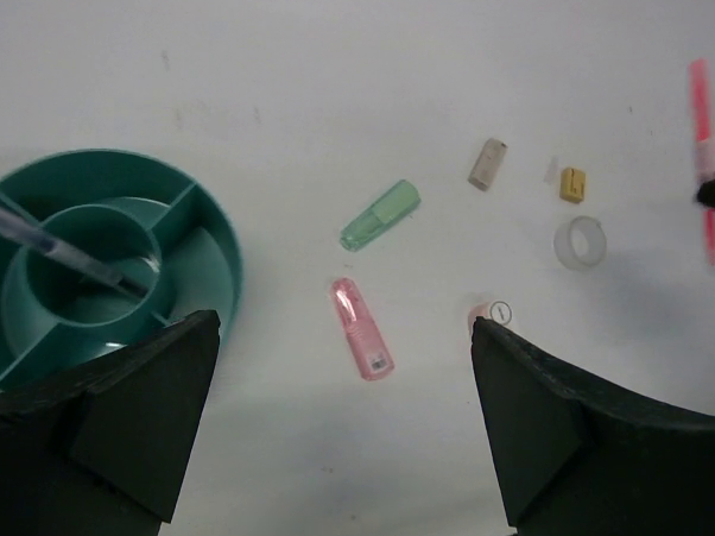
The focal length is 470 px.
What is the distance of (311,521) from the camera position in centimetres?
34.1

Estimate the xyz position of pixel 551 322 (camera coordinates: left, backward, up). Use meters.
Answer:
(-0.185, -0.441, -0.052)

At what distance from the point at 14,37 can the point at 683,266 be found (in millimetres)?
665

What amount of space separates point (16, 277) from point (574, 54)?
58.5 centimetres

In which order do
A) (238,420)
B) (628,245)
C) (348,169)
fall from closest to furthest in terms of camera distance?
(238,420), (348,169), (628,245)

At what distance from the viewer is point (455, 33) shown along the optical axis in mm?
489

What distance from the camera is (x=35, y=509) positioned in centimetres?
6.9

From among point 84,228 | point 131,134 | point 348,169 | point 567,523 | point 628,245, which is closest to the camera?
point 567,523

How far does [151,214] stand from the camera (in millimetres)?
311

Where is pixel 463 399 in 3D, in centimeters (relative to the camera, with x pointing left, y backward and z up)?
(-9.1, -39.8, -11.3)

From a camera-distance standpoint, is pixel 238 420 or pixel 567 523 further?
pixel 238 420

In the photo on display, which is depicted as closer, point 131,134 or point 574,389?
point 574,389

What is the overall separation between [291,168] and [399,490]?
27.8 cm

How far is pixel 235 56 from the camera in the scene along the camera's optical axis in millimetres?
407

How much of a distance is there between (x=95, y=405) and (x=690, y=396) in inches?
22.13

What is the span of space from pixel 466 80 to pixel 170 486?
46.8 cm

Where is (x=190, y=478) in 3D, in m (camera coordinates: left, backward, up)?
(0.117, -0.324, -0.147)

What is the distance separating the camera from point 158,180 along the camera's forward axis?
0.284 metres

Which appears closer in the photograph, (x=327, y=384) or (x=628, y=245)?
(x=327, y=384)

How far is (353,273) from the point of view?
39.4 centimetres

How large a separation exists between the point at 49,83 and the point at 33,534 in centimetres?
38.6

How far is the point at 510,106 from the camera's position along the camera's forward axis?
488 millimetres

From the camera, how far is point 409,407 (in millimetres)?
382
